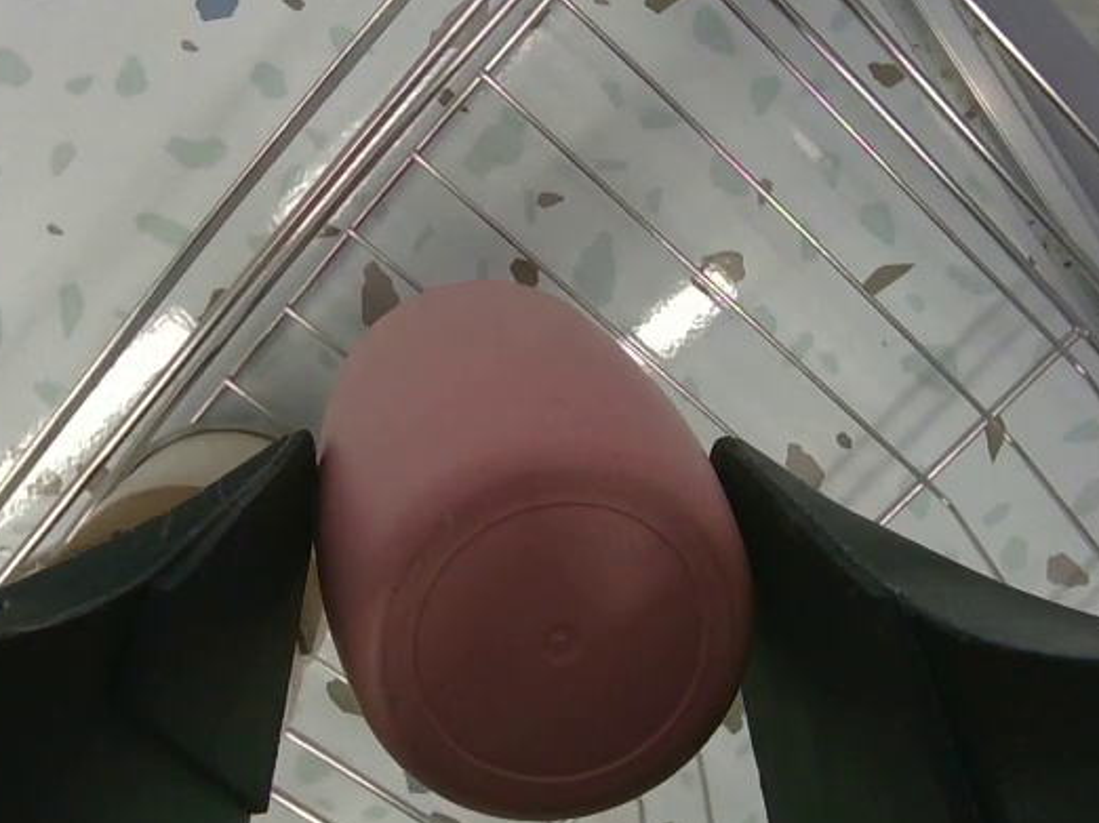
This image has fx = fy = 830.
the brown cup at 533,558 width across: 5.5 centimeters.
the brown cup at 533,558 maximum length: 9.1 centimeters.
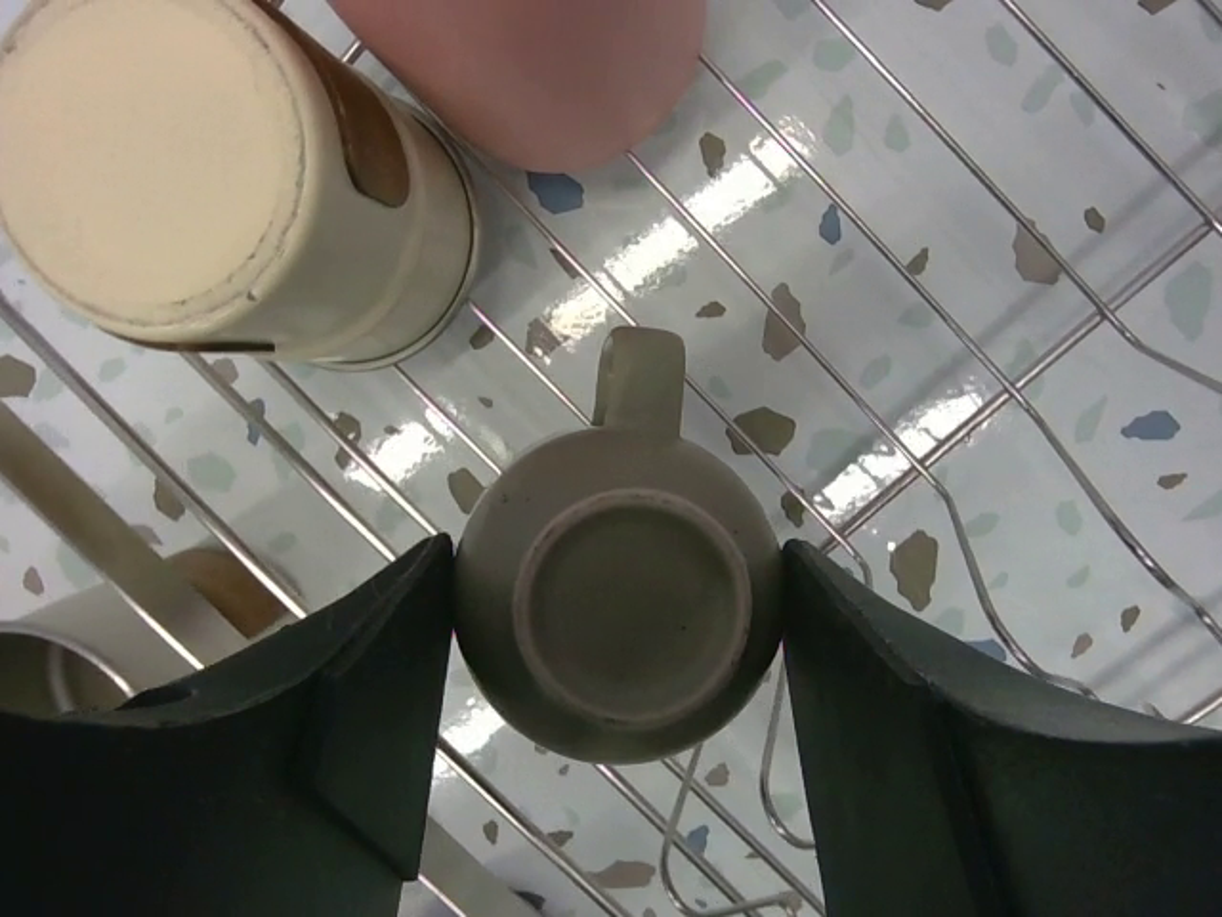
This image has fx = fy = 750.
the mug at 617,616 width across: 5.6 centimeters.
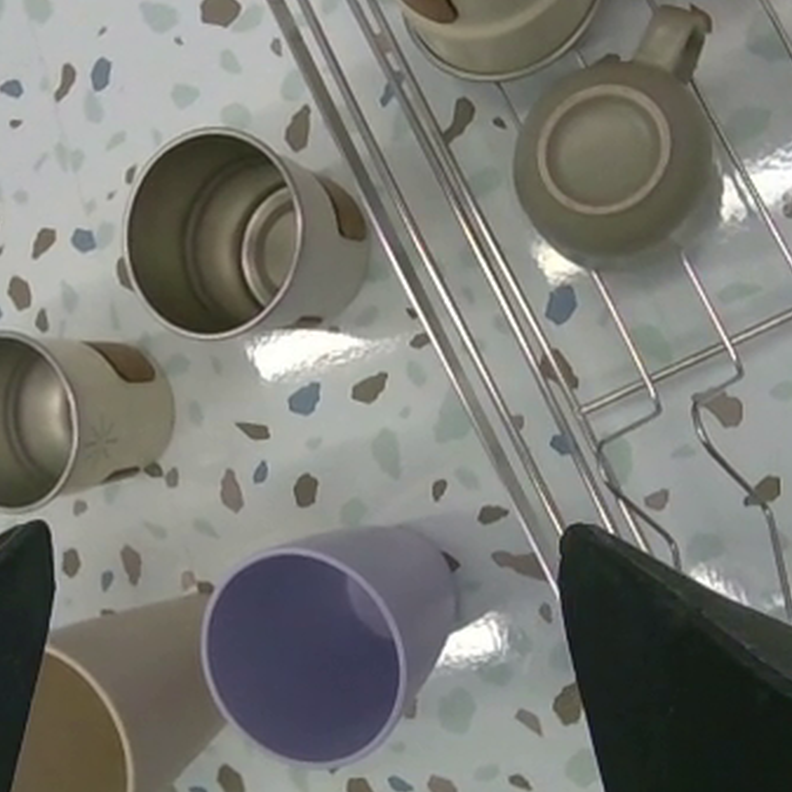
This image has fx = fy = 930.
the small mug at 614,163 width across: 5.9 centimeters.
